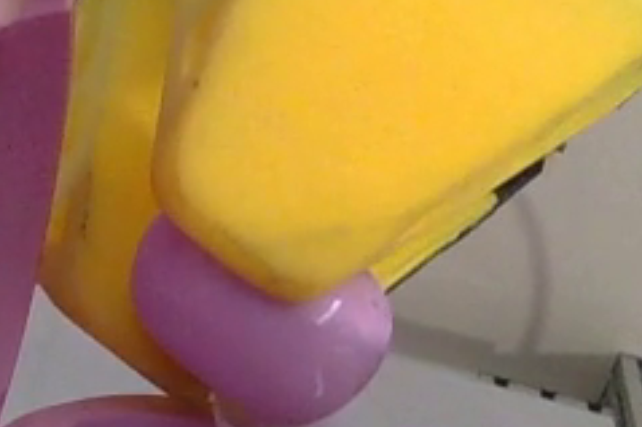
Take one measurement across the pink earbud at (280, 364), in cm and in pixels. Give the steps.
Actual size ~ 1.7 cm
Edge pixels: (147, 328), (365, 388)
Size in the image = sqrt((365 - 147)**2 + (388 - 328)**2) = 226 px
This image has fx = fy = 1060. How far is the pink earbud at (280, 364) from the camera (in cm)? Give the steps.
Distance = focal length * actual size / size in the image = 1060 * 1.7 / 226 = 8.0 cm
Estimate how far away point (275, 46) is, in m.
0.073
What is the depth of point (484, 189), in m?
0.077
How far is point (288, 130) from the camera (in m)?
0.073
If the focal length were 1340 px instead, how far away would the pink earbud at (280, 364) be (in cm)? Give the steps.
Distance = focal length * actual size / size in the image = 1340 * 1.7 / 226 = 10.1 cm
